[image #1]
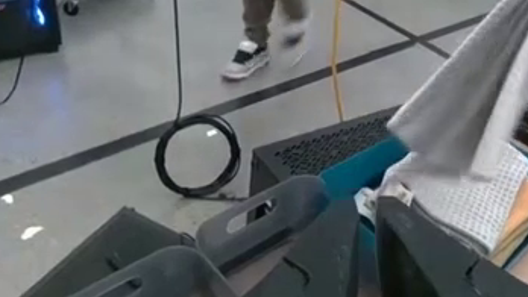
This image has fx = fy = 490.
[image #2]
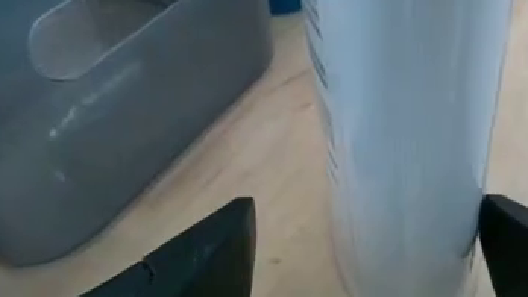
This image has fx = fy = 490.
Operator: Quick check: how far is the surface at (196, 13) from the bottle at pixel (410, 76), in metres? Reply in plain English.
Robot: Straight-line distance, the surface at (196, 13) to the bottle at pixel (410, 76): 0.10 m.
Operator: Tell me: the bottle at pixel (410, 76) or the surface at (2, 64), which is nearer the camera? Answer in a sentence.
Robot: Weighing the bottle at pixel (410, 76) against the surface at (2, 64) for camera distance, the nearer is the bottle at pixel (410, 76).
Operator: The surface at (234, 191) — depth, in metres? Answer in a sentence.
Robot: Judging by eye, the surface at (234, 191) is 0.16 m from the camera.
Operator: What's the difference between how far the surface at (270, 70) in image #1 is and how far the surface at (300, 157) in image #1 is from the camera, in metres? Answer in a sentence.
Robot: Relative to the surface at (300, 157) in image #1, the surface at (270, 70) in image #1 is further back by 1.36 m.
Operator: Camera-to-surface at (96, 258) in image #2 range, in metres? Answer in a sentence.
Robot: The surface at (96, 258) in image #2 appears at a camera distance of 0.15 m.
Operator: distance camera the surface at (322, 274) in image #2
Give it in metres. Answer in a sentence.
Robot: The surface at (322, 274) in image #2 is at a depth of 0.13 m.
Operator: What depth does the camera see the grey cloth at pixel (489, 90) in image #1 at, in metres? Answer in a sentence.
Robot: The grey cloth at pixel (489, 90) in image #1 sits 0.37 m from the camera.
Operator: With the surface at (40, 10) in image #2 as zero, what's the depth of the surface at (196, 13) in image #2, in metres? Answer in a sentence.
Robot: Seen from the camera, the surface at (196, 13) in image #2 lies further off than the surface at (40, 10) in image #2 by about 0.04 m.
